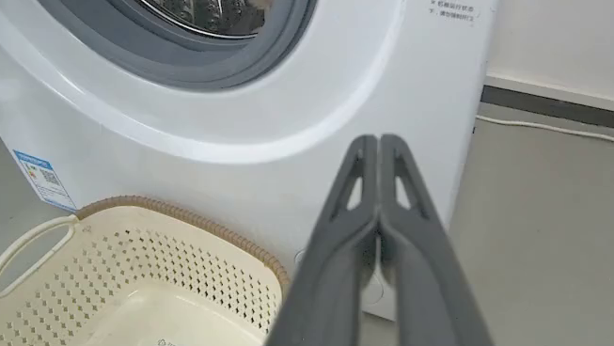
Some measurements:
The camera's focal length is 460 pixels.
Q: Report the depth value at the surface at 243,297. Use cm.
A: 59.9 centimeters
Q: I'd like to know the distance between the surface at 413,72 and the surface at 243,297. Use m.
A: 0.385 meters
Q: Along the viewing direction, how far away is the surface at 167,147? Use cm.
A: 52.9 centimeters
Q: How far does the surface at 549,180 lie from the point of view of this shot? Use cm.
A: 76.3 centimeters
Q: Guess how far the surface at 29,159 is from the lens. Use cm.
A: 68.4 centimeters
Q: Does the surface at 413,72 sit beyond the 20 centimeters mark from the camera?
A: Yes
